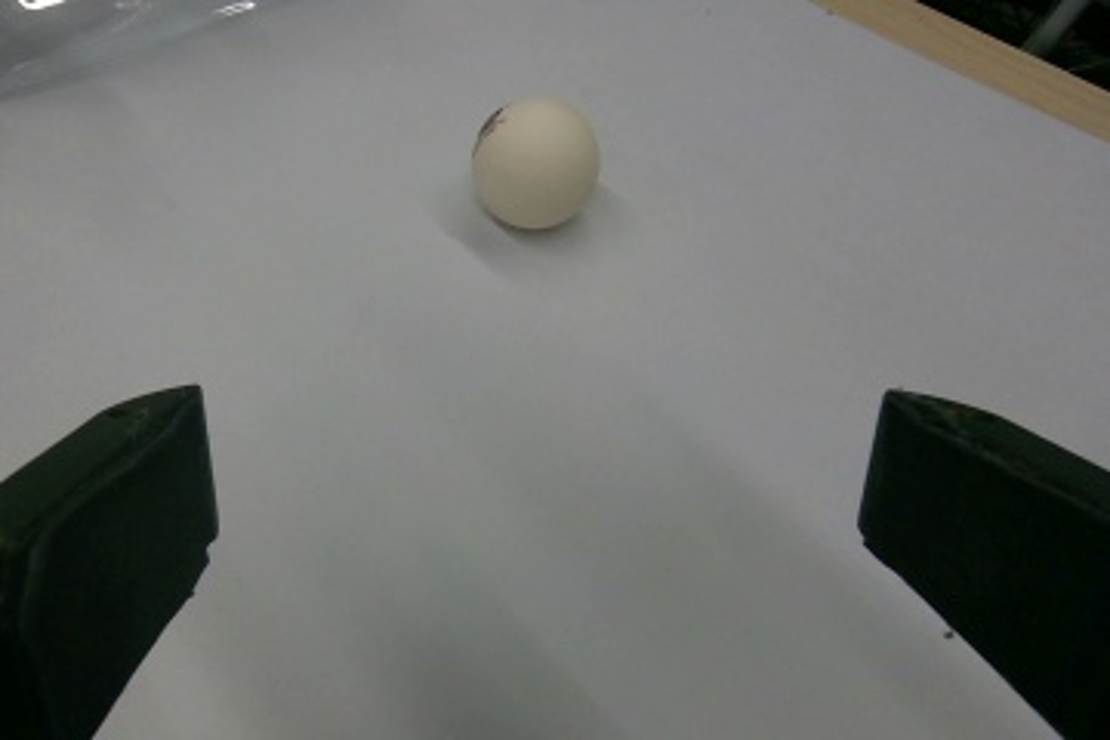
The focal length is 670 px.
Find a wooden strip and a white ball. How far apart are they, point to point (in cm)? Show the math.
Wooden strip: at (1083, 103), depth ≈ 31.2 cm
White ball: at (538, 146), depth ≈ 19.1 cm
Difference across the image ≈ 27.3 cm
Depth difference = 31.2 − 19.1 = 12.1 cm
Total distance = √(difference across the image² + depth difference²) = √(27.3² + 12.1²) = 29.9 cm
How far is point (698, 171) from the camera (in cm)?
24.0
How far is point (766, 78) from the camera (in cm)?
27.5
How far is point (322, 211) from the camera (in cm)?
21.7
